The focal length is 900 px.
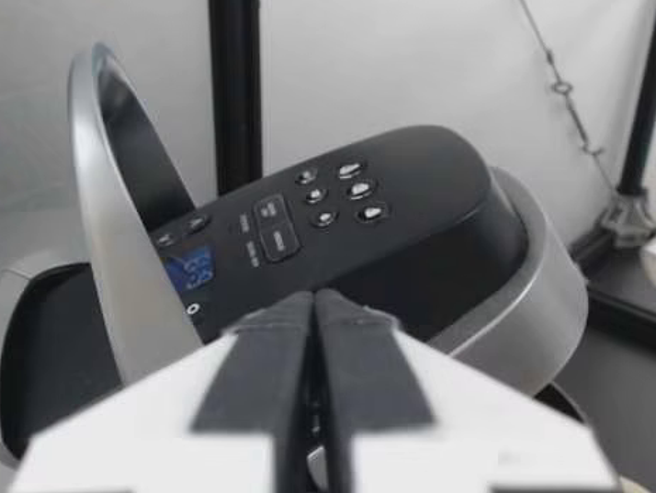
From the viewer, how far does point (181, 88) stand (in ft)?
1.549

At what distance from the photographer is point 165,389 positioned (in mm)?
80

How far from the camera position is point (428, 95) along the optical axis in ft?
2.061

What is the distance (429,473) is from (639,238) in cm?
92.4

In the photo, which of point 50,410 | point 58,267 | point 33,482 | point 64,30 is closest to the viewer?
point 33,482

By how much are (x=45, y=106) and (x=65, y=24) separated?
38 mm

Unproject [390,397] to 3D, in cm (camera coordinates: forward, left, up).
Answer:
(7.7, -0.5, -1.3)

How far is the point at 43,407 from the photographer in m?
0.247

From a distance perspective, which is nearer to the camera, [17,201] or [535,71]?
[17,201]

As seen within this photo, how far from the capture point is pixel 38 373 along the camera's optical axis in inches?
10.21

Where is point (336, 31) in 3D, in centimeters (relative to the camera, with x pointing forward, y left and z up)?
(53.6, -0.5, 12.7)

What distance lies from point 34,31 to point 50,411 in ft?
0.696

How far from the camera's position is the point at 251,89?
1.601ft

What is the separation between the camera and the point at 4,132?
40.1 cm

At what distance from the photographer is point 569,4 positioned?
2.393 ft

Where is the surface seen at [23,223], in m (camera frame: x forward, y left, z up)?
(0.351, 0.119, 0.009)

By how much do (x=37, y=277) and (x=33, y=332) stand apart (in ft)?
0.135

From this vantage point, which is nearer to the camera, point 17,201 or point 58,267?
point 58,267

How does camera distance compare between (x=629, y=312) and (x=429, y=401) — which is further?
(x=629, y=312)

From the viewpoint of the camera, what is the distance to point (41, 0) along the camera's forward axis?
1.293 feet

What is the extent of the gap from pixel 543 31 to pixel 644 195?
0.293 m

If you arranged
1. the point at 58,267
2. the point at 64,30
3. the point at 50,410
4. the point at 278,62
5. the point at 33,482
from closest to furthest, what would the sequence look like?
the point at 33,482, the point at 50,410, the point at 58,267, the point at 64,30, the point at 278,62

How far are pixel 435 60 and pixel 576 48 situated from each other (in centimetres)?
20.1
